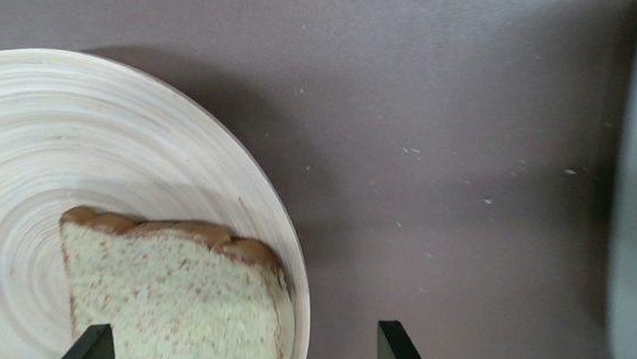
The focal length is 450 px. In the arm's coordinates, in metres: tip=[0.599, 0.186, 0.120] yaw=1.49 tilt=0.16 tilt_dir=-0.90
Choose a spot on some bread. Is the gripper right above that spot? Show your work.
Bread: at (194, 301)
Spot straight below the gripper: (272, 241)
Gap right in the picture ≈ -0.046 m
Gap up in the picture ≈ -0.039 m
Picture right, in the arm's axes = (cos(yaw), sin(yaw)) = (cos(1.49), sin(1.49)) = (0.081, 0.997)
Picture up, in the arm's axes = (-sin(yaw), cos(yaw)) = (-0.997, 0.081)
Move = gap right × picture right + gap up × picture up = -0.046 × (0.081, 0.997) + (-0.039) × (-0.997, 0.081) = (0.035, -0.049) m
New position = tip + move = (0.599, 0.186) + (0.035, -0.049) = (0.634, 0.137) m
Distance to move = √(0.035² + (-0.049)²) = 0.060 m
Lined up (within 0.02 m)? 0.060 ≥ 0.02, so no
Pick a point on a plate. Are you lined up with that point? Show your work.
Plate: at (20, 136)
Spot straight below the gripper: (272, 241)
Gap right in the picture ≈ -0.154 m
Gap up in the picture ≈ 0.055 m
Picture right, in the arm's axes = (cos(yaw), sin(yaw)) = (cos(1.49), sin(1.49)) = (0.081, 0.997)
Picture up, in the arm's axes = (-sin(yaw), cos(yaw)) = (-0.997, 0.081)
Move = gap right × picture right + gap up × picture up = -0.154 × (0.081, 0.997) + 0.055 × (-0.997, 0.081) = (-0.067, -0.149) m
New position = tip + move = (0.599, 0.186) + (-0.067, -0.149) = (0.532, 0.037) m
Distance to move = √((-0.067)² + (-0.149)²) = 0.163 m
Lined up (within 0.02 m)? 0.163 ≥ 0.02, so no
